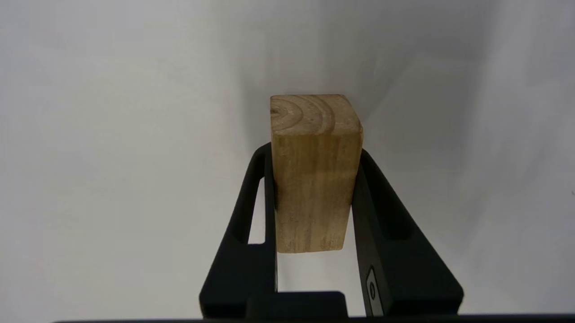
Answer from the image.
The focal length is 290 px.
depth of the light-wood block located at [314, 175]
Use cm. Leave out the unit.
9.8
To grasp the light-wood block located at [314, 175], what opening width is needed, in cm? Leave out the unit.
2.8
